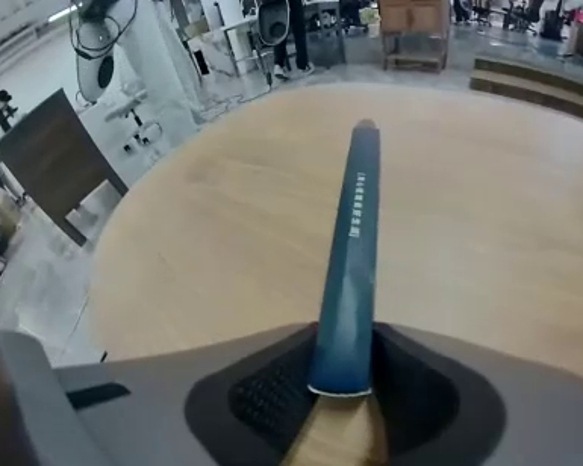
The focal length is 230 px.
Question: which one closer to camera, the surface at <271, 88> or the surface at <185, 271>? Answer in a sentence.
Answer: The surface at <185, 271> is closer to the camera.

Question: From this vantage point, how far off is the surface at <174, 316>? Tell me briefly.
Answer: Looks like 16.4 centimetres.

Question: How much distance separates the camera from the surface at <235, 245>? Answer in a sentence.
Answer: It's 18.9 centimetres away.

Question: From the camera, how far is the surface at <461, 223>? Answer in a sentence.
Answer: It's 13.3 centimetres away.

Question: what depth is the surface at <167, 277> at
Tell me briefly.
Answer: About 19.1 centimetres from the camera.

